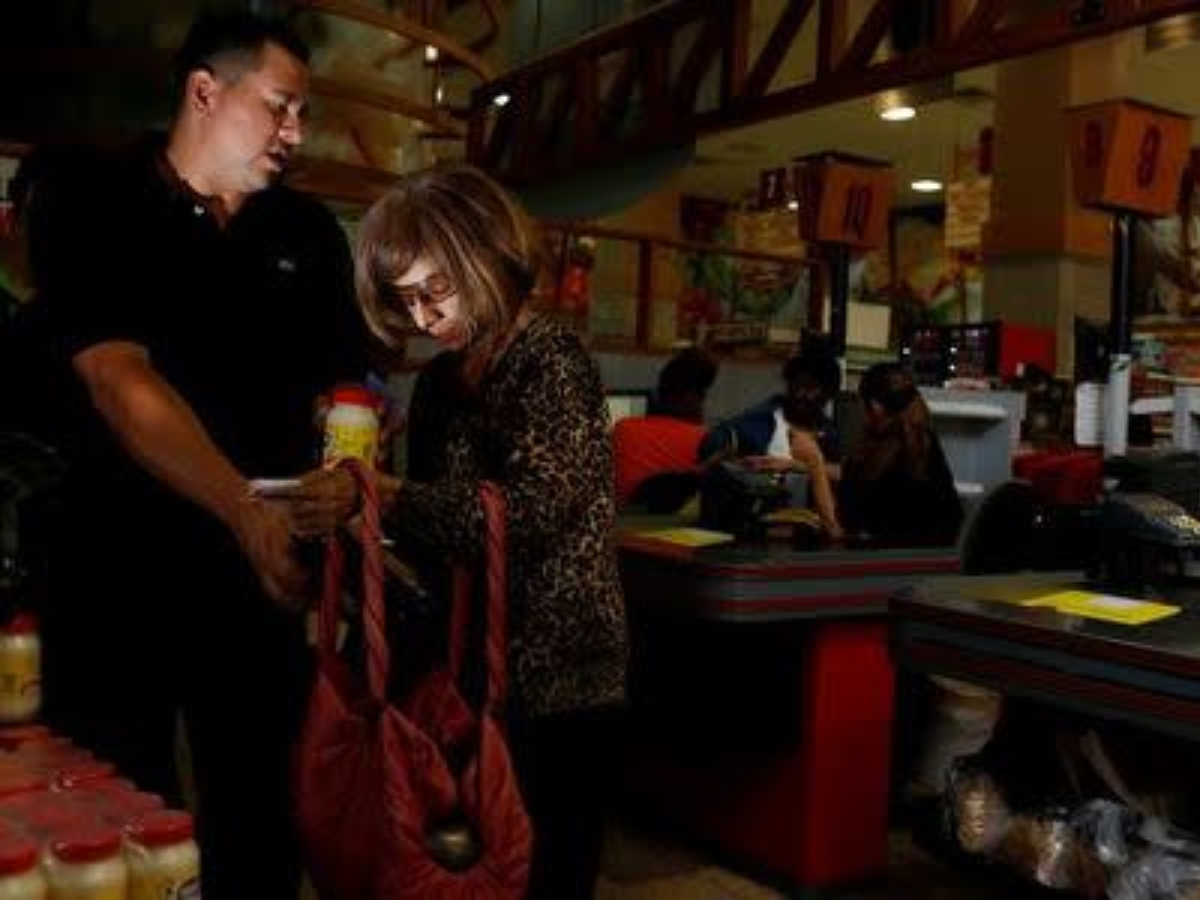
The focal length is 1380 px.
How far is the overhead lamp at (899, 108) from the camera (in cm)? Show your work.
Opposite edges: (875, 107), (917, 107)
Real span ≈ 21.1 cm
Span in the image = 917 − 875 = 42 px
Depth = focal length × real span ÷ span in the image = 1380 × 21.1 ÷ 42 = 693.3 cm
